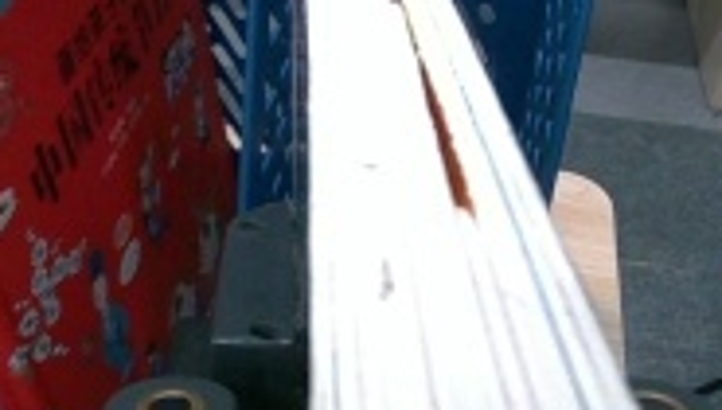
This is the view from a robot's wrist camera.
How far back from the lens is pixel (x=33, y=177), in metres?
0.199 metres
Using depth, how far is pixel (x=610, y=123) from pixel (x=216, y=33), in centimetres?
131.8 centimetres
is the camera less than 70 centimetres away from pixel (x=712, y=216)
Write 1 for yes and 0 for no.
0
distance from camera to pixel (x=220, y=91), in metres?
0.368 metres
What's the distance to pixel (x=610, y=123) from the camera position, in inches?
61.6 inches
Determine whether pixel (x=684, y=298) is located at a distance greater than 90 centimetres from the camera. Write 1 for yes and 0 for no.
1
